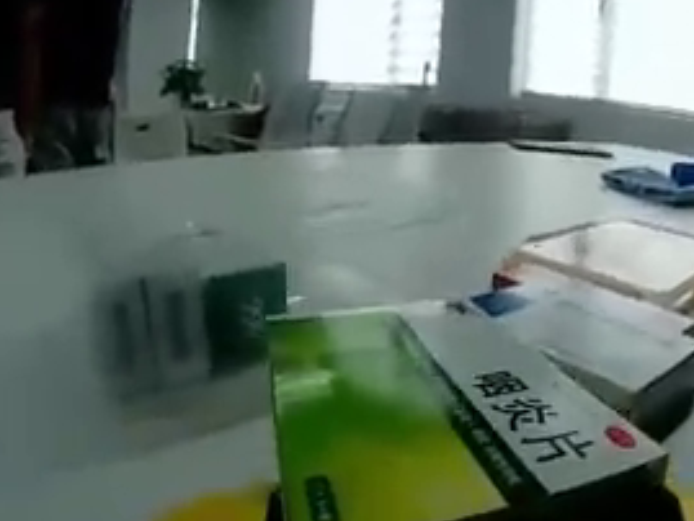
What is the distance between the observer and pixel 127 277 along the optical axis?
245mm

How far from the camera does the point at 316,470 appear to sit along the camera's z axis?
0.104 meters

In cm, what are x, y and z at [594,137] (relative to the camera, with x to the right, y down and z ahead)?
(129.9, -65.9, 263.5)

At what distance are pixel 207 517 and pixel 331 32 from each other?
5020 millimetres

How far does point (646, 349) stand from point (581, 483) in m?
0.186

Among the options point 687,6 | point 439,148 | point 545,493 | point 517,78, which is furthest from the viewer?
point 517,78

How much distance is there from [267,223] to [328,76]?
4460mm

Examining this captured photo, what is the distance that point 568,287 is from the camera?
13.11 inches

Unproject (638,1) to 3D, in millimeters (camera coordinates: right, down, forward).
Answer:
(1423, -1344, 2260)

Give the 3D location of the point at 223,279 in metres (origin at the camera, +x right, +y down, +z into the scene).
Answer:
(-0.063, 0.010, 0.272)

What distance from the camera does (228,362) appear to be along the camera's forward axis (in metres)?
0.284

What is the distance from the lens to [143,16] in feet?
18.118

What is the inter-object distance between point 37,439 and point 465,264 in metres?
0.374

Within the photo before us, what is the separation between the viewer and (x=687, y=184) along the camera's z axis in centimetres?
89.7

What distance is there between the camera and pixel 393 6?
3902mm

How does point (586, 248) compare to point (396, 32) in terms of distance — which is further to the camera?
point (396, 32)

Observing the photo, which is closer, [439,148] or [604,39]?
[439,148]

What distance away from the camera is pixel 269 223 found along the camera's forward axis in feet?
2.021

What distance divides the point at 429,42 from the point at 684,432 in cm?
378.6

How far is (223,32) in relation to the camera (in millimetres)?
6553

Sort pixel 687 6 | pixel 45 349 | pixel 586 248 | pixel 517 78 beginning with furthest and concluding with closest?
pixel 517 78 → pixel 687 6 → pixel 586 248 → pixel 45 349

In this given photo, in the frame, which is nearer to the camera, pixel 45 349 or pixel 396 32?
pixel 45 349

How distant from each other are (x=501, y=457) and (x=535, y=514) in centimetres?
1.5
